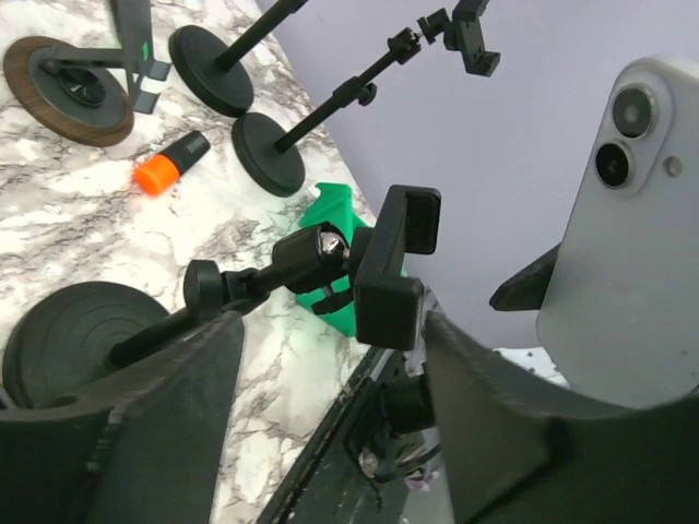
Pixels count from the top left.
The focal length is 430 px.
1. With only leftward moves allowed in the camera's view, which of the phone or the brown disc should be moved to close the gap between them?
The phone.
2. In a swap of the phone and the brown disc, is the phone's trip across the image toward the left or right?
Left.
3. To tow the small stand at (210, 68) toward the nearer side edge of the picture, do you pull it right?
No.
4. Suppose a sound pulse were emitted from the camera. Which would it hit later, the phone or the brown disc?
The brown disc.
